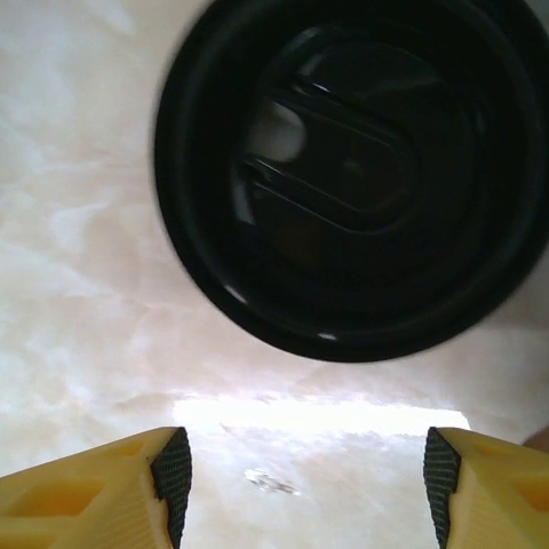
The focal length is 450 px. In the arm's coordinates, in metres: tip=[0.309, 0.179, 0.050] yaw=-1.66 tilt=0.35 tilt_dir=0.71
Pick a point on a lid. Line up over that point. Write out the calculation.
Lid: at (363, 157)
Going straight down, the gripper lands at: (342, 372)
Gap right in the picture ≈ 0.005 m
Gap up in the picture ≈ 0.061 m
Picture right, in the arm's axes = (cos(yaw), sin(yaw)) = (cos(-1.66), sin(-1.66)) = (-0.089, -0.996)
Picture up, in the arm's axes = (-sin(yaw), cos(yaw)) = (0.996, -0.089)
Move = gap right * picture right + gap up * picture up = 0.005 * (-0.089, -0.996) + 0.061 * (0.996, -0.089) = (0.060, -0.010) m
Target = tip + move = (0.309, 0.179) + (0.060, -0.010) = (0.369, 0.169) m
Length of the move = sqrt(0.060^2 + (-0.010)^2) = 0.061 m
Lined up before the move (within 0.02 m)? 0.061 >= 0.02, so no
